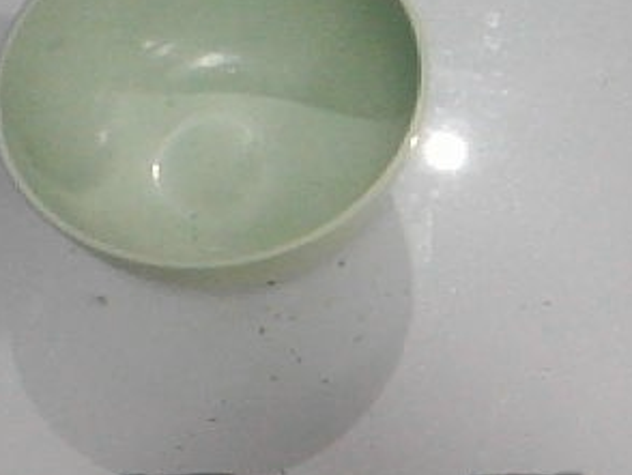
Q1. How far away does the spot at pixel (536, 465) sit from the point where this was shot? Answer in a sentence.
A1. The depth of the spot at pixel (536, 465) is 32.6 cm.

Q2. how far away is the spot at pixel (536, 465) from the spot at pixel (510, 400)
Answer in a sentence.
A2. Measured in 3D, the distance from the spot at pixel (510, 400) to the spot at pixel (536, 465) is 2.2 cm.

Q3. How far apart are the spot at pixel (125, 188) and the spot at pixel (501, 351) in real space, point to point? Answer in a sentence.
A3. distance from the spot at pixel (125, 188) to the spot at pixel (501, 351) is roughly 14.2 cm

